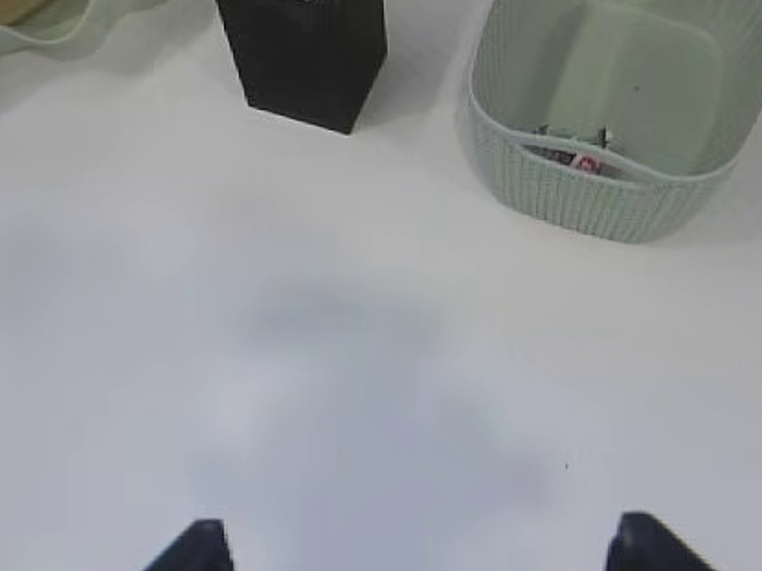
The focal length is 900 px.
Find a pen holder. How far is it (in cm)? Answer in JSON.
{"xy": [311, 55], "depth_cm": 51.5}
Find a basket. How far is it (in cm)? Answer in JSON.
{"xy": [625, 70], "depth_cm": 58.6}
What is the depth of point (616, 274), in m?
0.529
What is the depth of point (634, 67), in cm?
58.6
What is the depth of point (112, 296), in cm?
53.0
